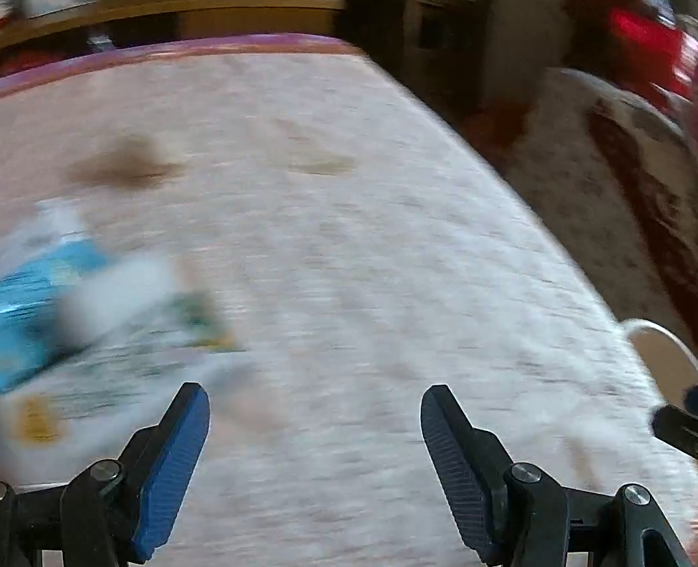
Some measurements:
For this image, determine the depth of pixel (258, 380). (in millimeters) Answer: Roughly 210 millimeters.
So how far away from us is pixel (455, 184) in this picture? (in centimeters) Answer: Roughly 38.0 centimeters.
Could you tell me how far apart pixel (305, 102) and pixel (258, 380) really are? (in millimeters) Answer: Roughly 349 millimeters.
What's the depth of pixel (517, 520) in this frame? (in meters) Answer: Roughly 0.065 meters.
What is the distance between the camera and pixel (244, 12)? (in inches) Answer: Roughly 43.1 inches.
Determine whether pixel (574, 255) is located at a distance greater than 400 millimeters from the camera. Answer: Yes.
